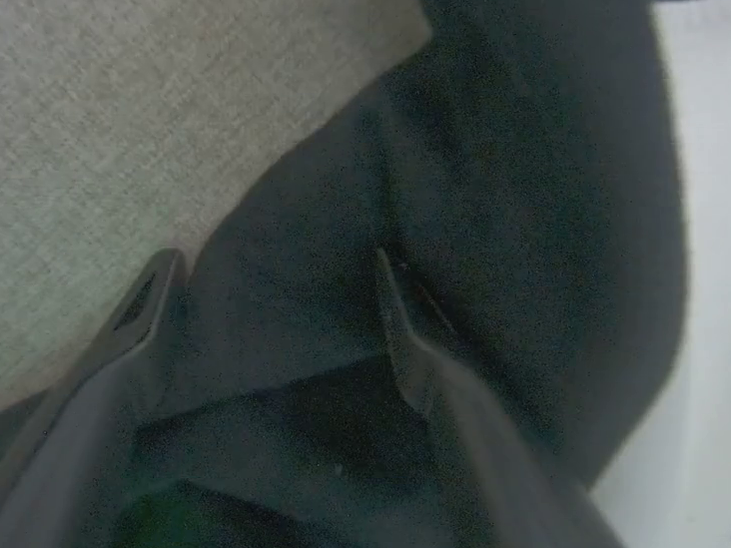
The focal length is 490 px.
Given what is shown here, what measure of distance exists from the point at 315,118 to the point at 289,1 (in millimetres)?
24

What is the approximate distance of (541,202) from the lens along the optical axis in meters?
0.101

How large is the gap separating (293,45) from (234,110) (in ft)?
0.057

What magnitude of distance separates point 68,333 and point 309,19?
0.271 feet

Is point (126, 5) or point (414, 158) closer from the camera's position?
point (126, 5)

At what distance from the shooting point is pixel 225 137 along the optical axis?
0.095m

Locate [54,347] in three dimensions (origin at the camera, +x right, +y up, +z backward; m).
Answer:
(-0.066, -0.017, -0.097)

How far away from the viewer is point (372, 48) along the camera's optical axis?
0.101 meters

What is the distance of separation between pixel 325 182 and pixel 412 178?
2.0 centimetres

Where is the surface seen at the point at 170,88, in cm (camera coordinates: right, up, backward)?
(-3.8, 3.7, -9.0)

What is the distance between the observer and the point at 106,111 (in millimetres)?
88

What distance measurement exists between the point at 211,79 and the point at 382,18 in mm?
37

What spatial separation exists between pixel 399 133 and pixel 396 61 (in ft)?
0.050

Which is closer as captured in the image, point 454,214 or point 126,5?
point 126,5

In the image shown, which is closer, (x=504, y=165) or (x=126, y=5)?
(x=126, y=5)

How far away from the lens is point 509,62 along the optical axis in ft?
0.322

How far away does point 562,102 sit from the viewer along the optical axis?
95mm

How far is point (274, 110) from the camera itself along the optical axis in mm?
97

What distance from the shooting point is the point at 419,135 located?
0.110 metres

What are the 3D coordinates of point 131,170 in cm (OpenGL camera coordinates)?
(-4.7, 2.1, -9.2)

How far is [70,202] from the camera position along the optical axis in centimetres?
9.0
